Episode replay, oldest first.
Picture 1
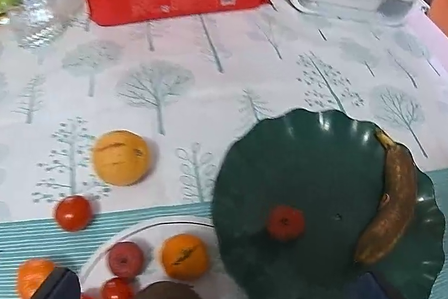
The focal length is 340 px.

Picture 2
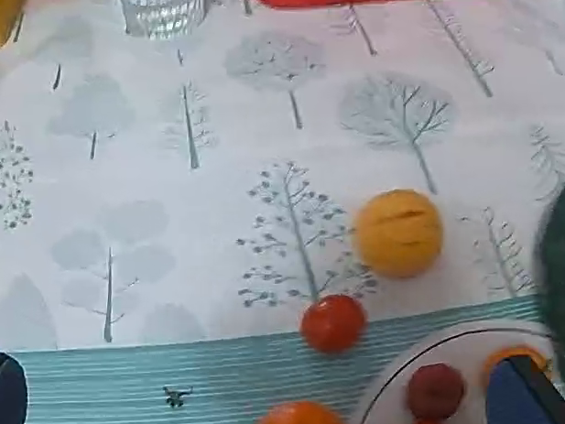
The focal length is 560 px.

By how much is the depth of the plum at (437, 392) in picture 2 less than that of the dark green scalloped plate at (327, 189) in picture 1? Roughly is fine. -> 56 millimetres
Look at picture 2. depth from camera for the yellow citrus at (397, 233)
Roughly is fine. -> 309 millimetres
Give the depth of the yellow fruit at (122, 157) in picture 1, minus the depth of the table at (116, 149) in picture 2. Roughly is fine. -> -125 millimetres
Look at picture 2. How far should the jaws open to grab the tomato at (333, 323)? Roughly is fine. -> 37 millimetres
